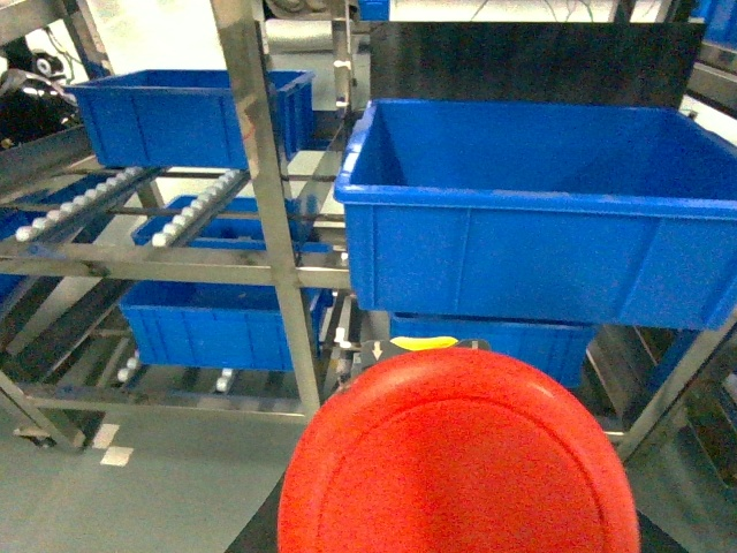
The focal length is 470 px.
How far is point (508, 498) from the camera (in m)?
0.07
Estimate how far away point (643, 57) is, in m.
0.70
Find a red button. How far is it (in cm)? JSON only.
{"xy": [461, 461], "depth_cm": 7.0}
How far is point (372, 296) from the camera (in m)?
0.56
